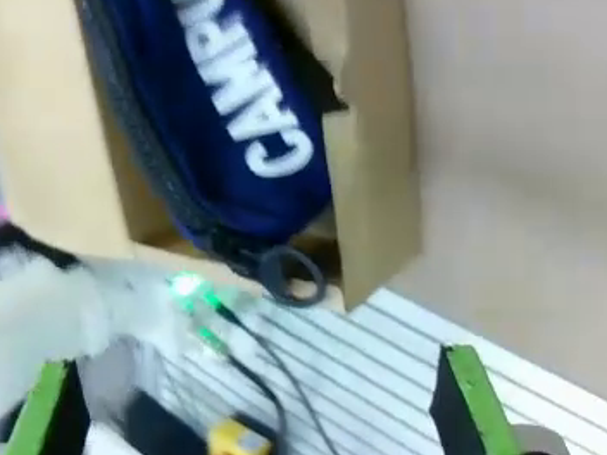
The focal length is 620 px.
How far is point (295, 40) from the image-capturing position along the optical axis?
1.263ft

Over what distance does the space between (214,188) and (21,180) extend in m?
0.25

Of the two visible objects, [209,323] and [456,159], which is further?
[209,323]

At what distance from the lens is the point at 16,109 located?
462mm

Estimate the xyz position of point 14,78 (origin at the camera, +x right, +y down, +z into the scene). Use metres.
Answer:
(-0.225, -0.118, 0.447)

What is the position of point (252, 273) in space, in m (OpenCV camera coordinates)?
(-0.027, 0.025, 0.341)

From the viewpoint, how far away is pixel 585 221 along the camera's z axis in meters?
0.32

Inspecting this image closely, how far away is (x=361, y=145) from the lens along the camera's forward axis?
0.31 m

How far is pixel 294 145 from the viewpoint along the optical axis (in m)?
0.35

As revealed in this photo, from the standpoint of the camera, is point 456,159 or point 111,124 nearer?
point 456,159

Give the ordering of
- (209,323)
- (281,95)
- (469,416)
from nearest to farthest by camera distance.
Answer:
(469,416)
(281,95)
(209,323)

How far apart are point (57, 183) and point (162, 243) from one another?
0.11m

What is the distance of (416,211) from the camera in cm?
37.6

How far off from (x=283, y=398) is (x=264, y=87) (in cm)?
49.7

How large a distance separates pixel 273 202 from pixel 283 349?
417mm

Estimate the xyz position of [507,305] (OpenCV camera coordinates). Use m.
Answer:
(0.124, 0.047, 0.365)

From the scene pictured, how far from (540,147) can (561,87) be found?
0.04 m

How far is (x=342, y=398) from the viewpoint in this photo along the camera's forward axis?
0.69 m

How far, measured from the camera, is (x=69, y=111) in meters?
0.41

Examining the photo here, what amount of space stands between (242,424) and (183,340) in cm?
18.4

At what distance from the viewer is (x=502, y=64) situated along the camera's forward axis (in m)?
0.31

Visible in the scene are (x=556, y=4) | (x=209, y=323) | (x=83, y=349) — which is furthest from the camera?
(x=209, y=323)

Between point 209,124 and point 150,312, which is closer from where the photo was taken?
point 209,124
